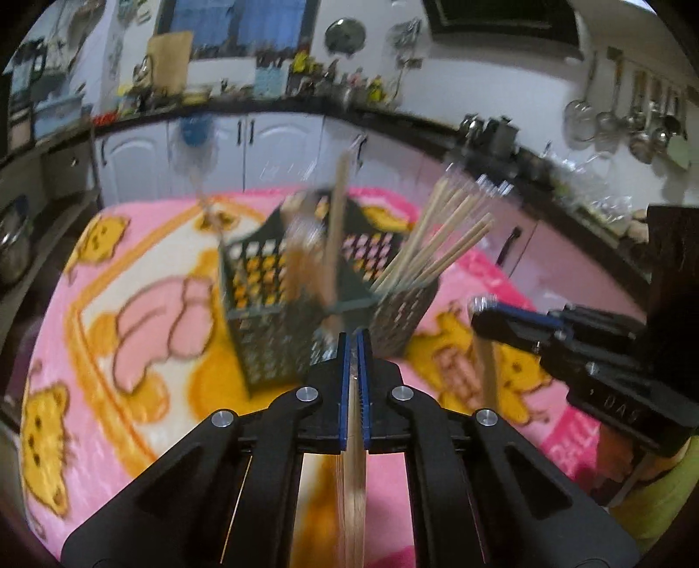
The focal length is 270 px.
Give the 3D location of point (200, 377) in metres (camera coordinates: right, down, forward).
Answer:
(-0.149, 0.099, 0.227)

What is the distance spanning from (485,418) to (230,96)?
5.710 feet

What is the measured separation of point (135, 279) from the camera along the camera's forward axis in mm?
304

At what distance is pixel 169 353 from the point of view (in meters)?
0.24

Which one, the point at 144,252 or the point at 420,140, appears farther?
the point at 420,140

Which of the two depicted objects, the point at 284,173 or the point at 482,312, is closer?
the point at 482,312

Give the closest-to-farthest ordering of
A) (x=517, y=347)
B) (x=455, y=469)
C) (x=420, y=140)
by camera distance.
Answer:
(x=455, y=469), (x=517, y=347), (x=420, y=140)

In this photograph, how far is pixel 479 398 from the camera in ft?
0.85

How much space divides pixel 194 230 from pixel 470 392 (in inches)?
19.51

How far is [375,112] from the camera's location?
0.96m

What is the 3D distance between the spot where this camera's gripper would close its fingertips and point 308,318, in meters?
0.07

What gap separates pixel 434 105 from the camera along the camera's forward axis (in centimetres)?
125.2

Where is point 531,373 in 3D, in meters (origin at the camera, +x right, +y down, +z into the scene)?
(0.253, 0.133, 0.295)

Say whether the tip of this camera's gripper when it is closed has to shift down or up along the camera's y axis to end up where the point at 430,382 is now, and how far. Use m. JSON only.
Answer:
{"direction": "down", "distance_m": 0.080}

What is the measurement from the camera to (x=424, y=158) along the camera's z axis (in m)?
0.71

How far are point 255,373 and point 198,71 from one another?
1.93 metres

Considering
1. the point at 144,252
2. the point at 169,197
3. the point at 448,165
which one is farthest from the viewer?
the point at 169,197

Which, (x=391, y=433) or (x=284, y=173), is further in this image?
(x=284, y=173)

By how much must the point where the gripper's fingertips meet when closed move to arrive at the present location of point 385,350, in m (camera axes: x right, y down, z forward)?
(0.038, 0.042, 0.146)

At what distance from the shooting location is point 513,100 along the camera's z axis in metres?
0.83

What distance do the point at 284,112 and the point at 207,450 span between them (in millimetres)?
1458

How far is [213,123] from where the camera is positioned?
1.03 meters

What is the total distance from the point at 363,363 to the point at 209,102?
142.7 cm

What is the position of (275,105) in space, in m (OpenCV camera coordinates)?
(-0.375, -0.871, 1.124)

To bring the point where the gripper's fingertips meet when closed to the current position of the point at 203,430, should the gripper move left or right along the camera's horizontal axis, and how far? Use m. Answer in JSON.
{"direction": "left", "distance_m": 0.041}

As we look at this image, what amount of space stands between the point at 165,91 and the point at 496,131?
1867mm

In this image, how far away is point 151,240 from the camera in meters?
0.38
